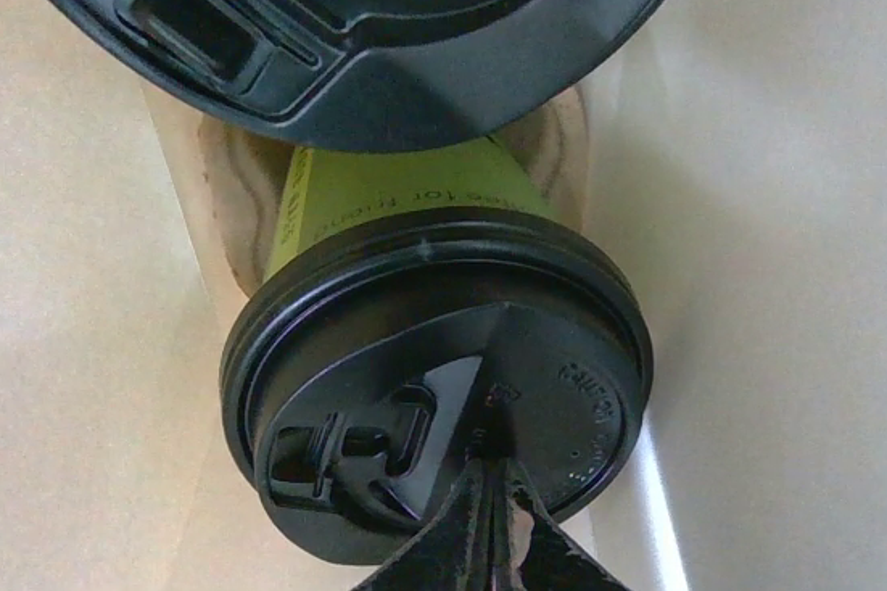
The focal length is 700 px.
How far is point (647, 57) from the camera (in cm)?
19.8
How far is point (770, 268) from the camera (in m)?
0.208
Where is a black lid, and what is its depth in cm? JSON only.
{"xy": [448, 329], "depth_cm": 13.2}
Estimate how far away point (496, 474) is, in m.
0.130
